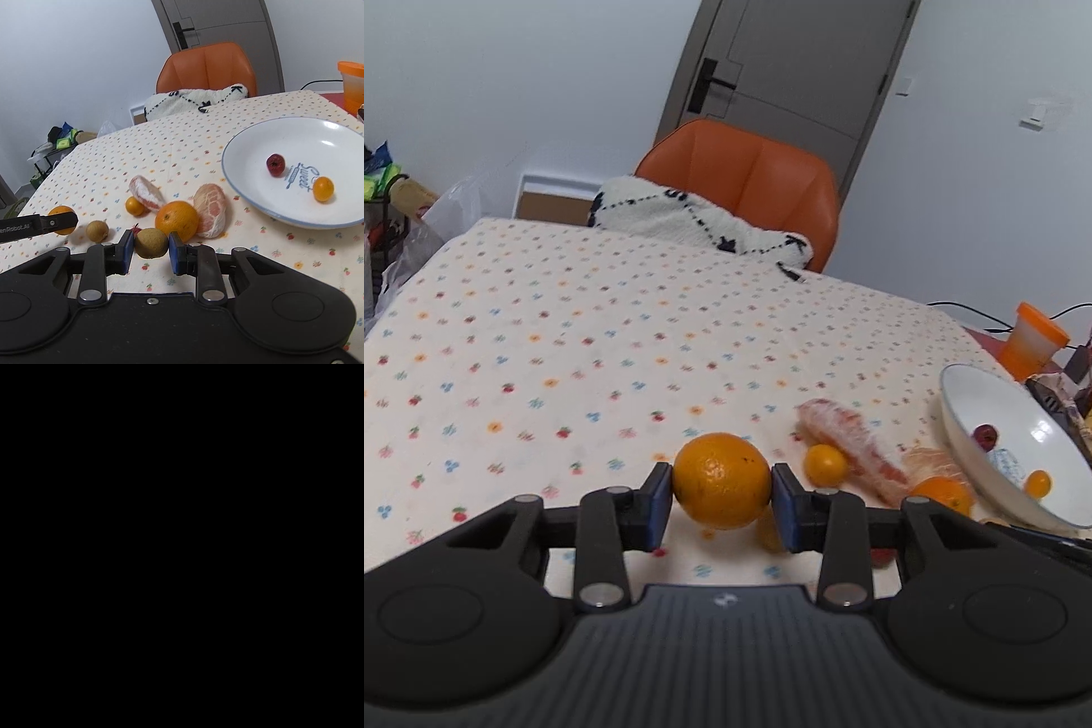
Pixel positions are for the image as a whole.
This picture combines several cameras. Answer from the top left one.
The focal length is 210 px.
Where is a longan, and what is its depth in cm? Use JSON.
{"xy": [151, 242], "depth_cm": 12.6}
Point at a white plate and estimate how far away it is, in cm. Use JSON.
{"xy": [245, 146], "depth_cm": 25.0}
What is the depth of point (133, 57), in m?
1.47
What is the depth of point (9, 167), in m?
2.30
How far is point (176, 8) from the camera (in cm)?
116.2
